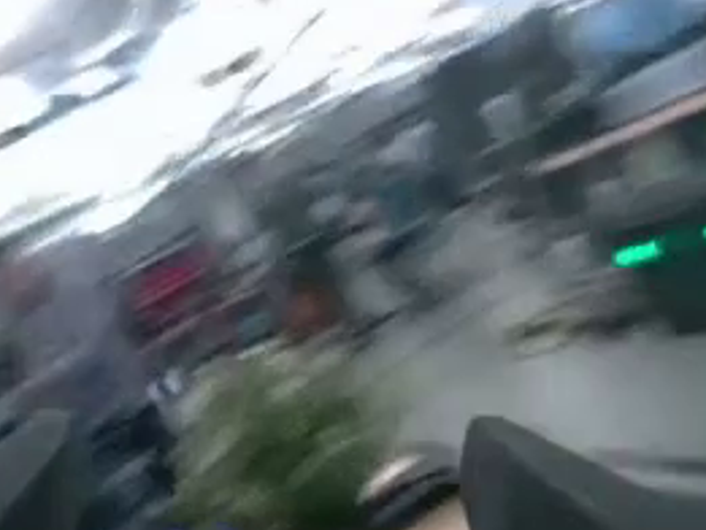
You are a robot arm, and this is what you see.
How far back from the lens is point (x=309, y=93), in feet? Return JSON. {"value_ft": 13.8}
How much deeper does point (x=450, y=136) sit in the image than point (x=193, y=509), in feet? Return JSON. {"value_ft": 11.4}
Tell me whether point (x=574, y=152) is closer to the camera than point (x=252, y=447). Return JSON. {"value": false}
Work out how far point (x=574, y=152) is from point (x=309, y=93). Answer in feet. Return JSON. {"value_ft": 3.9}
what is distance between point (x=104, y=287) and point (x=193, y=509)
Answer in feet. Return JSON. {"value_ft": 11.2}
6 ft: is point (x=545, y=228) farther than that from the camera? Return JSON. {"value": true}
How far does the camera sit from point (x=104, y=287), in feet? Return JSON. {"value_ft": 12.9}
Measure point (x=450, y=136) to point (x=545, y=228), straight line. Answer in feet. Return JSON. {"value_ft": 1.9}
